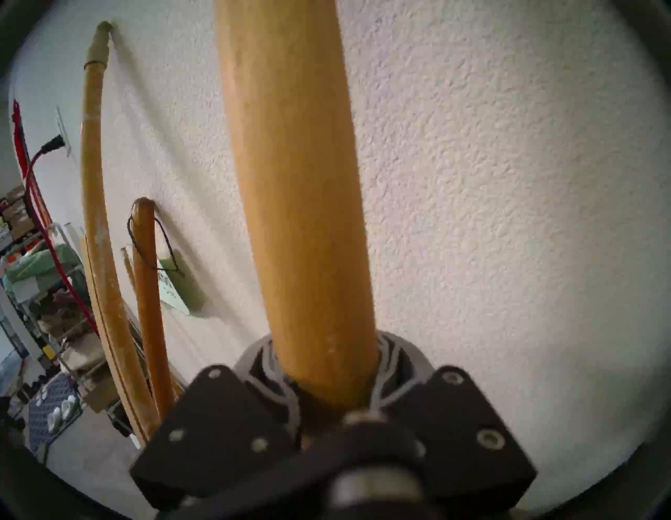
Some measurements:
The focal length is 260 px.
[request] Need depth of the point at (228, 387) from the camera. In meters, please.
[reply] The estimated depth of the point at (228, 387) from the camera is 0.07 m.
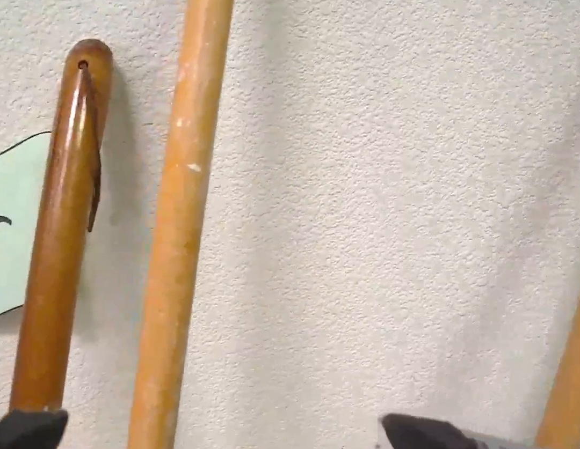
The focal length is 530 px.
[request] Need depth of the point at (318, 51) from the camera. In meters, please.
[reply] The estimated depth of the point at (318, 51) from the camera is 0.37 m.
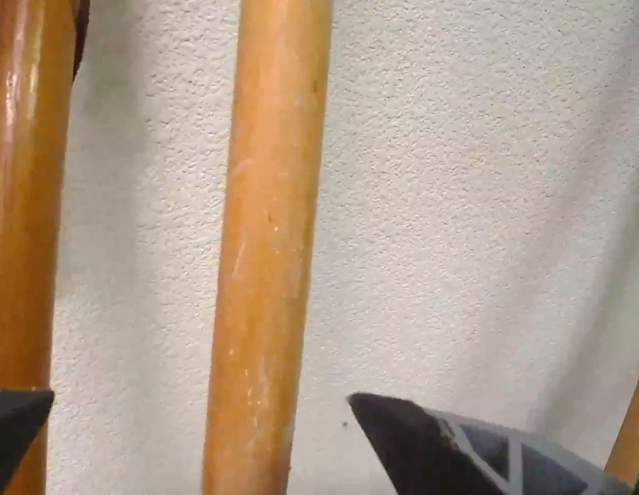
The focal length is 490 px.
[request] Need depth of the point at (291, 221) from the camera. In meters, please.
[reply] The estimated depth of the point at (291, 221) from the camera is 0.12 m.
